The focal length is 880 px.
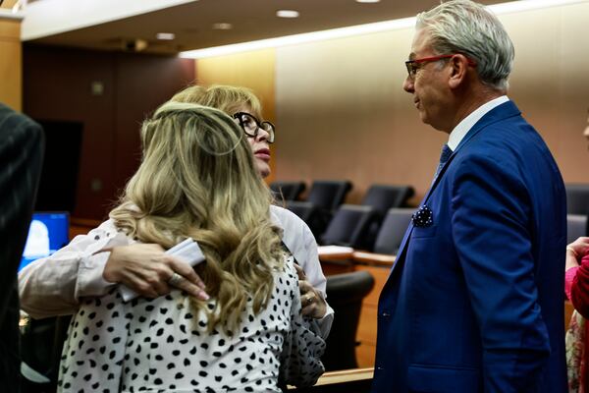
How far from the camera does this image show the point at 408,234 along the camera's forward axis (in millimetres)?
1964

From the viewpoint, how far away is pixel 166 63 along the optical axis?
50.1 ft

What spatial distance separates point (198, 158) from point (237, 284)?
0.80ft

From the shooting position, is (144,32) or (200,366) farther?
(144,32)

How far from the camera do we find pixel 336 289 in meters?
4.07

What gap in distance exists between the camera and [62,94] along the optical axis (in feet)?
46.8

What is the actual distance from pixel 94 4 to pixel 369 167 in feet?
14.2

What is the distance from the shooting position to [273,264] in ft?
5.35

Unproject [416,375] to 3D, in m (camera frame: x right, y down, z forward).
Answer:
(0.26, 0.38, 1.86)

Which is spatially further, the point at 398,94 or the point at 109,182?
the point at 109,182

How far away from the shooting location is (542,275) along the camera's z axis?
6.10ft

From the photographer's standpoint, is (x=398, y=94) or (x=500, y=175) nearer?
(x=500, y=175)

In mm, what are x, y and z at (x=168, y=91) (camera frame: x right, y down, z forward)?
(-2211, -1832, 15453)

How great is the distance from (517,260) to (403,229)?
6.38 m

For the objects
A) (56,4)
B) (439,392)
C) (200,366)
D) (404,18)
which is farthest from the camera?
(56,4)

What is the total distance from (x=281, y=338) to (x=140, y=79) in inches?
545

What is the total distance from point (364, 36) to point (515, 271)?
10779mm

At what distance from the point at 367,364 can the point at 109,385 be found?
4036 millimetres

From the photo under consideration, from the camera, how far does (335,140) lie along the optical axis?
12.8 metres

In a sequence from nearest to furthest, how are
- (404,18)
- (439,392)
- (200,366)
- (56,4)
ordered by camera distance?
(200,366)
(439,392)
(404,18)
(56,4)

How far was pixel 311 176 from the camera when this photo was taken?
1312 cm

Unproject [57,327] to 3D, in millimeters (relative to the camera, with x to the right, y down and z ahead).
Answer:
(-834, 461, 3104)

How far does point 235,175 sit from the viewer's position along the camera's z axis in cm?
163
